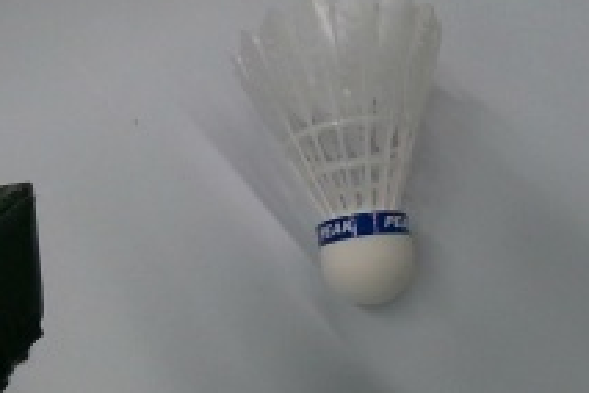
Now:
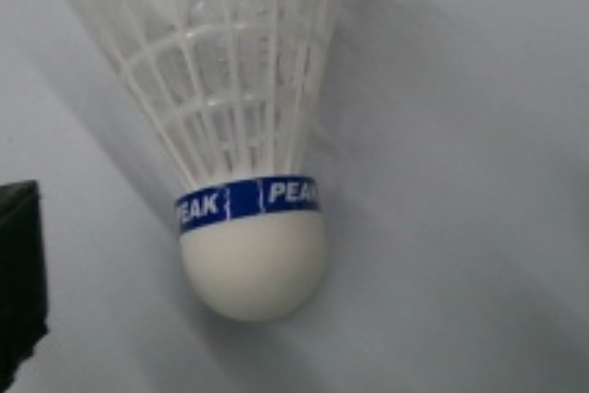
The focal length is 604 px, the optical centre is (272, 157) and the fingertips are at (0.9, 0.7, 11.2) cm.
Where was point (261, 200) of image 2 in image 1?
[375, 226]
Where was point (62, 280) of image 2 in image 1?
[217, 278]
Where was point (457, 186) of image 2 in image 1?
[500, 226]
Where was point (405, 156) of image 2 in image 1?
[462, 205]
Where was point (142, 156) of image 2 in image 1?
[279, 195]
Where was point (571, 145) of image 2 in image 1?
[585, 198]
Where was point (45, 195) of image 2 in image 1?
[209, 217]
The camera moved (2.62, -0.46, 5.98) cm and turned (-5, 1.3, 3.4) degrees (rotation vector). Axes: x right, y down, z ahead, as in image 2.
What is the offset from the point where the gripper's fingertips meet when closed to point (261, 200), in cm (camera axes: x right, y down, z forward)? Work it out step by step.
Same point in image 1: (375, 226)
Lens distortion: small
Corrected for the turn = (375, 226) rotated by (5, -1.3, -3.4) degrees = (363, 167)
Disparity in x = 363 - 261 = 102 px
Pixels from centre = 363 - 272 = 91 px
Depth = (focal length * move right - pixels from centre * move ahead) / disparity = (604 * 2.62 - 91 * 5.98) / 102 = (1582.48 - 544.18) / 102 = 1038.3 / 102 = 10.2 cm
Right of the camera = (x - centre x) * depth / focal length = (261 - 272) * 10.2 / 604 = -0.2 cm
Down from the camera = (y - centre y) * depth / focal length = (200 - 157) * 10.2 / 604 = 0.7 cm
From the fingertips = (right, down, depth) - fingertips = (-0.2, 0.7, 10.2) - (0.9, 0.7, 11.2) = (-1.1, 0.0, -1.0) cm
Between the fingers? yes
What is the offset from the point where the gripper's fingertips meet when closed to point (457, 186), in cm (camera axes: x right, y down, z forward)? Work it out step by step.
Same point in image 1: (500, 226)
Lens distortion: small
Corrected for the turn = (500, 226) rotated by (5, -1.3, -3.4) degrees = (485, 160)
Disparity in x = 485 - 457 = 28 px
Pixels from centre = 485 - 272 = 213 px
Depth = (focal length * move right - pixels from centre * move ahead) / disparity = (604 * 2.62 - 213 * 5.98) / 28 = (1582.48 - 1273.74) / 28 = 308.74 / 28 = 11.0 cm
Right of the camera = (x - centre x) * depth / focal length = (457 - 272) * 11.0 / 604 = 3.4 cm
Down from the camera = (y - centre y) * depth / focal length = (186 - 157) * 11.0 / 604 = 0.5 cm
From the fingertips = (right, down, depth) - fingertips = (3.4, 0.5, 11.0) - (0.9, 0.7, 11.2) = (2.5, -0.2, -0.2) cm
Between the fingers? maybe
